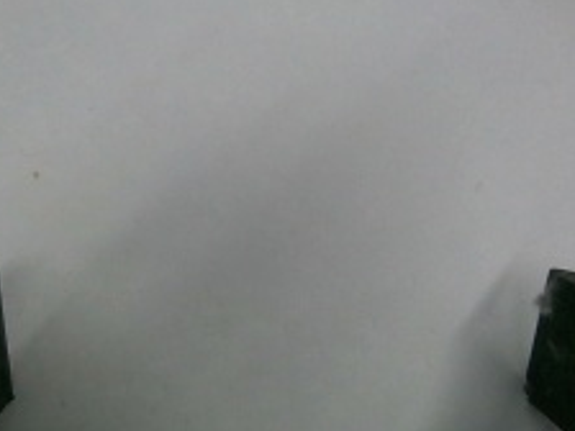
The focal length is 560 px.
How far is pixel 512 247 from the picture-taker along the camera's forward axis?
0.372 ft

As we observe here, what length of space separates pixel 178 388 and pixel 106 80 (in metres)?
0.069

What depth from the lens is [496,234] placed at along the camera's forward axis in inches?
4.50

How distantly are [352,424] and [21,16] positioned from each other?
0.116 metres

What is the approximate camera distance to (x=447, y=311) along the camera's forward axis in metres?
0.106

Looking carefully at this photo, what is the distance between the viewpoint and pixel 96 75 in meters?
0.122

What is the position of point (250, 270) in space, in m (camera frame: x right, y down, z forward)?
(-0.007, 0.011, 0.105)

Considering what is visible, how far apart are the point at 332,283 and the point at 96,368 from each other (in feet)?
0.150

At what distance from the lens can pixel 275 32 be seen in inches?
5.20

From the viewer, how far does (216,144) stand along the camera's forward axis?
11.7 cm

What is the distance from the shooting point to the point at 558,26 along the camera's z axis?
141mm

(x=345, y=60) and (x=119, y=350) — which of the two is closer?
(x=119, y=350)

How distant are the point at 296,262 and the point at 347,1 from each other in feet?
0.225

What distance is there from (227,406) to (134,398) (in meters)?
0.016

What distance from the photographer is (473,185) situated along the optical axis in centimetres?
11.9

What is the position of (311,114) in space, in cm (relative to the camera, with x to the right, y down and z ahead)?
(0.5, -2.2, 12.3)

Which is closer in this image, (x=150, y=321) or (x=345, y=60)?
(x=150, y=321)

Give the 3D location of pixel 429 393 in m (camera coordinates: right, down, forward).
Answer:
(0.024, 0.031, 0.099)

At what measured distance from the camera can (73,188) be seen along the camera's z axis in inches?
4.29

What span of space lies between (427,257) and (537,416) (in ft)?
0.108
